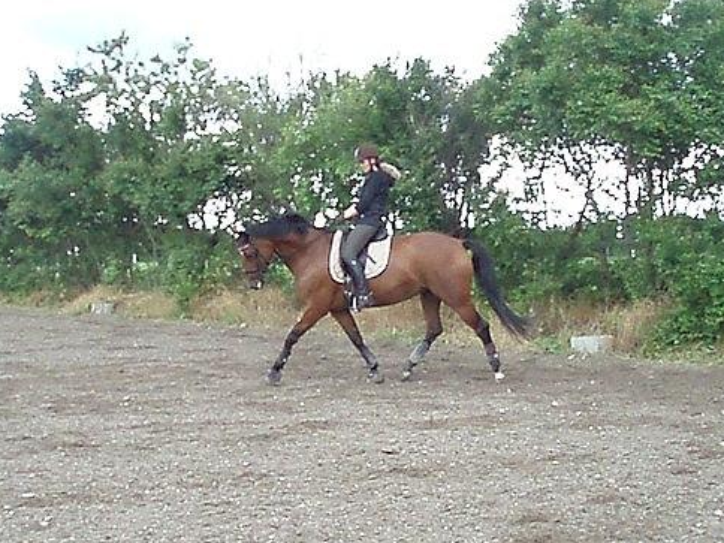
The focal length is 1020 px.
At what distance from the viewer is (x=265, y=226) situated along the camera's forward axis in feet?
36.5

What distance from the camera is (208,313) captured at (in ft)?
61.2

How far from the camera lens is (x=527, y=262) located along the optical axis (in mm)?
14076

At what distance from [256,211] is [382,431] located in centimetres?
1138

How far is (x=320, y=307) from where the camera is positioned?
10.9 m

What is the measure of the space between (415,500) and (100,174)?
56.4 ft

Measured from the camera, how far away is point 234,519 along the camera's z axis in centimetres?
568

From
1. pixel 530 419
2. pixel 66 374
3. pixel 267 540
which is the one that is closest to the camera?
pixel 267 540

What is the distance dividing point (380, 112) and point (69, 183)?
9765mm

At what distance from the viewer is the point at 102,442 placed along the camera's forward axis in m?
7.96

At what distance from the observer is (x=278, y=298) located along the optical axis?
17.5 meters

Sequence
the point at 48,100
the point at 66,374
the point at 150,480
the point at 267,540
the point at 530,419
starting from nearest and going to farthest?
the point at 267,540 < the point at 150,480 < the point at 530,419 < the point at 66,374 < the point at 48,100

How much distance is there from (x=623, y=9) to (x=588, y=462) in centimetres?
765

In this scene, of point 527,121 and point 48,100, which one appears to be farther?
point 48,100

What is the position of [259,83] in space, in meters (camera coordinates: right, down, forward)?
(-2.09, -3.85, 21.09)

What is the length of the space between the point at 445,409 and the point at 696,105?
561cm

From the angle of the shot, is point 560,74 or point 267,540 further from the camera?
point 560,74

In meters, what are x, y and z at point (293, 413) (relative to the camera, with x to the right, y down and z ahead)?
(-0.59, 1.24, 8.96)

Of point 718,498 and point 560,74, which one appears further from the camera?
point 560,74

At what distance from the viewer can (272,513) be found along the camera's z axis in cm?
578

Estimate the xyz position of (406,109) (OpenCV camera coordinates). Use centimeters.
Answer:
(65, -237, 1501)

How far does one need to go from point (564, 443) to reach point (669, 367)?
427 centimetres

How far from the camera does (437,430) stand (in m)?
8.00
